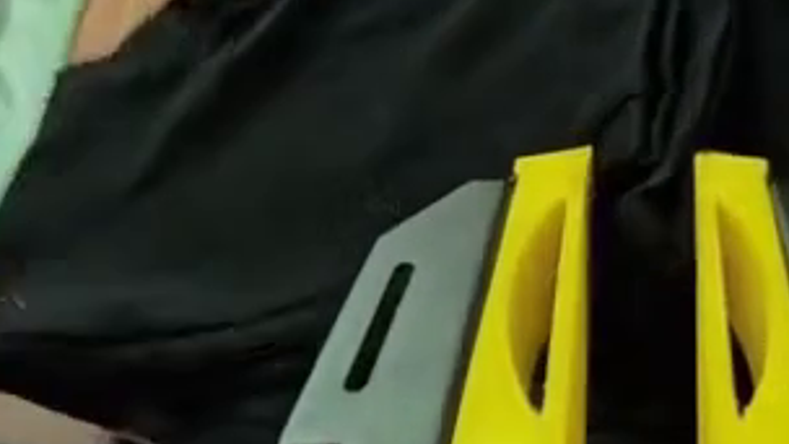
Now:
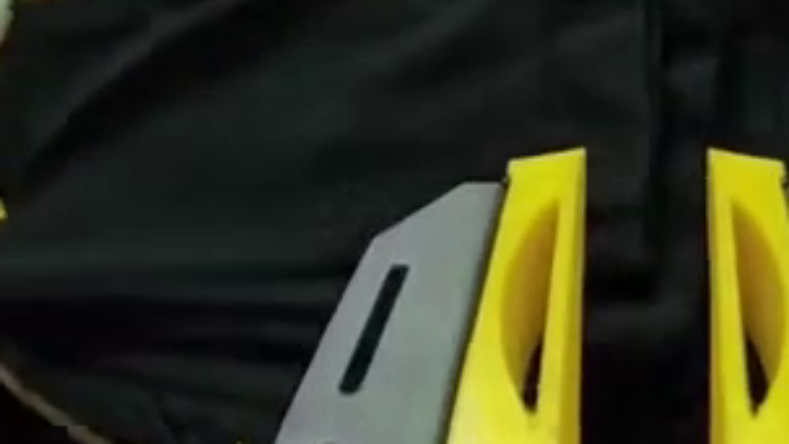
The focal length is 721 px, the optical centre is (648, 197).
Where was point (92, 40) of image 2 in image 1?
[144, 111]
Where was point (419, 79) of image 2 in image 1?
[458, 66]
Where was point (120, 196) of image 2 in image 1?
[211, 257]
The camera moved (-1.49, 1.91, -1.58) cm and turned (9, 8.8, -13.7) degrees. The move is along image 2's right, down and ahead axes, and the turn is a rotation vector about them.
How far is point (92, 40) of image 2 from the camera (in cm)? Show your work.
Match in image 1: (144, 111)
Lens distortion: too large to triangulate
Depth ≈ 35.8 cm
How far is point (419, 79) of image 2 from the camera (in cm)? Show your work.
Match in image 1: (458, 66)
Lens distortion: too large to triangulate
Depth ≈ 30.7 cm
